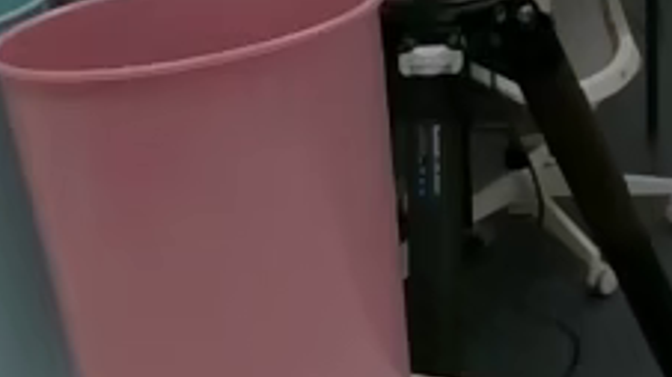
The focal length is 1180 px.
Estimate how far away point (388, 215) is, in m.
0.475
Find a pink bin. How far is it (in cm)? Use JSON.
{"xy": [218, 221], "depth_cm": 43.1}
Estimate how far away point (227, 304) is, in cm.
44.6
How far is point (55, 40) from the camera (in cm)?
54.0
